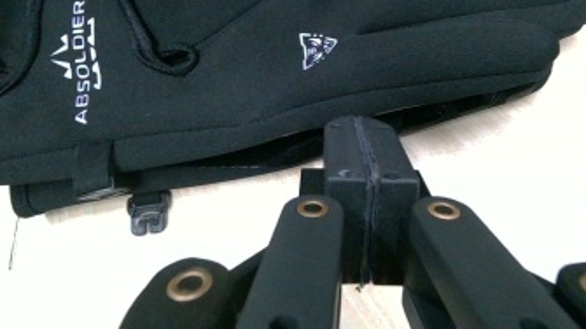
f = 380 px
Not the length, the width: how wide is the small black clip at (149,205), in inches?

~0.5 inches

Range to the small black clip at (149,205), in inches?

~5.2 inches

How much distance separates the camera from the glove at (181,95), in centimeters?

~13.4 centimeters

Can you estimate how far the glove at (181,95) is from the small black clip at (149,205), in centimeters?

~4.0 centimeters

